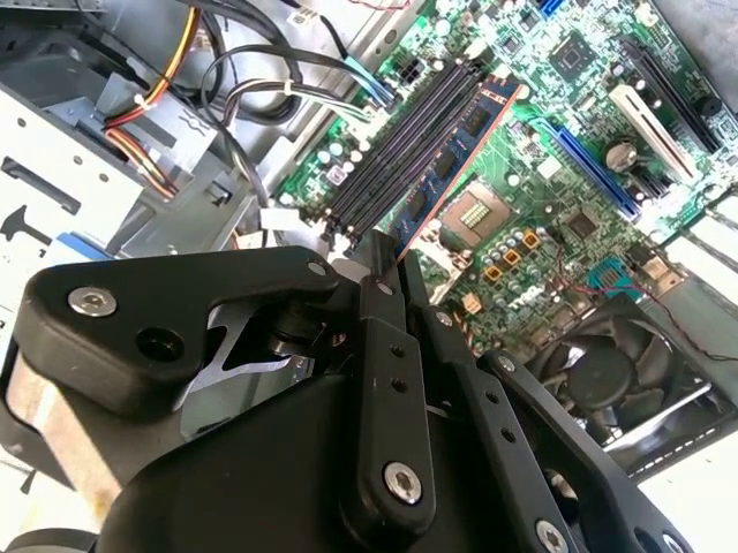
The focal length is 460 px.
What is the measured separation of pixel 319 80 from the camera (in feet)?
0.983

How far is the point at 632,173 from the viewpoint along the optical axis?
31.7 cm

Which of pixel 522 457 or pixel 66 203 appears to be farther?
pixel 66 203

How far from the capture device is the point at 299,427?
0.072 m

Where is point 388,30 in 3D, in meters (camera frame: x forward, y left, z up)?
(0.283, -0.013, 0.153)

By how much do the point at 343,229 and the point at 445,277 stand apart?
90 mm

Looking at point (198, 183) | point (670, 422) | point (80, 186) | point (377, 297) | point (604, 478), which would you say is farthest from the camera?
point (198, 183)

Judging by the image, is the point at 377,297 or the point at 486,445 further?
the point at 377,297

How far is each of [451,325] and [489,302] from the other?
0.259 m

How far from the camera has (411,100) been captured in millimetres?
291

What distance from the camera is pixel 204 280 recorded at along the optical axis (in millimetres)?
86

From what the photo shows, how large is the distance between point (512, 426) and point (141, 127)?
259 mm

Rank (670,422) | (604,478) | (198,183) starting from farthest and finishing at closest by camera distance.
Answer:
(198,183)
(670,422)
(604,478)

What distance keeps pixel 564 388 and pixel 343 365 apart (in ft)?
0.814

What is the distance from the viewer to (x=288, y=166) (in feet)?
1.057

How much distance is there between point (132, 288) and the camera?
0.247 feet

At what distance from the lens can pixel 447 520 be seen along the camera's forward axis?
6.7 centimetres

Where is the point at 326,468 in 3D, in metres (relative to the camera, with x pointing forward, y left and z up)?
(0.068, 0.006, -0.029)

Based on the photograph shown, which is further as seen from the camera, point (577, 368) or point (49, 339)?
point (577, 368)

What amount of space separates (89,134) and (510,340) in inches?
13.98

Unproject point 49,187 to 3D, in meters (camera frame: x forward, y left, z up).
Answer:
(0.171, 0.121, 0.034)

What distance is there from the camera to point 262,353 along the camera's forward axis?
0.347 ft

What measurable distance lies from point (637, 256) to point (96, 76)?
37.7 cm
